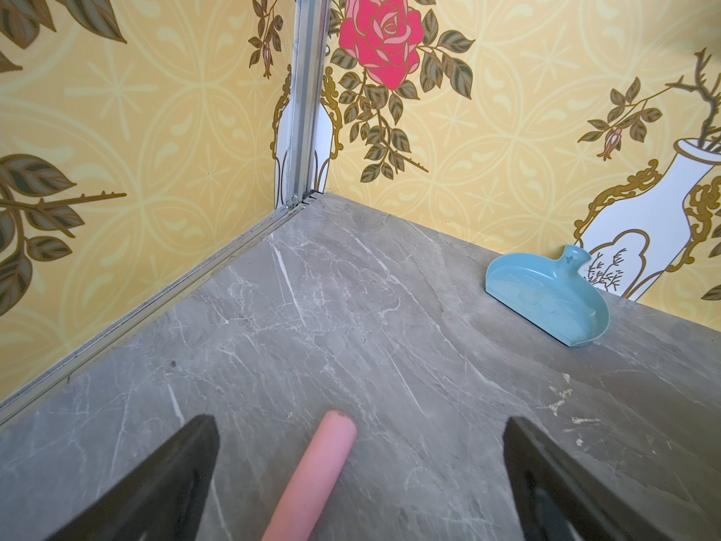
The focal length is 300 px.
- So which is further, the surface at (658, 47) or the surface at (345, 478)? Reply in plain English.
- The surface at (658, 47), it's more distant.
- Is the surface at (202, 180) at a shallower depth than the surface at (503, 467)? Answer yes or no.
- no
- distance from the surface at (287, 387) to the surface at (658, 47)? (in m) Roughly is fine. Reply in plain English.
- Roughly 0.53 metres.
